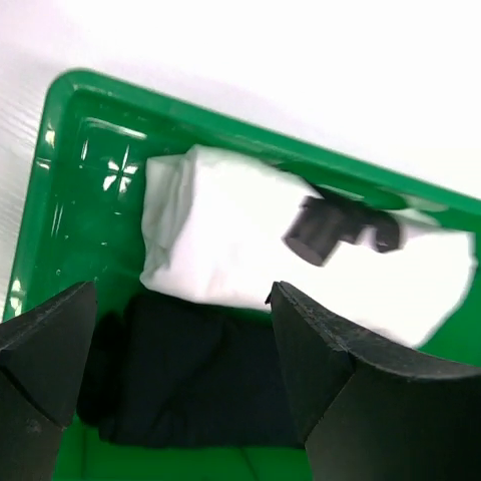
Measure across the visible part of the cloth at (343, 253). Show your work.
True span ≈ 24.6 cm
Opposite edges: (143, 212), (470, 279)
Span in the image = √((470 - 143)² + (279 - 212)²) = 334 px
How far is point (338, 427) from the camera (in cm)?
8.3
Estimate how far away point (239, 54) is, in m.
0.274
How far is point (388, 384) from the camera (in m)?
0.061
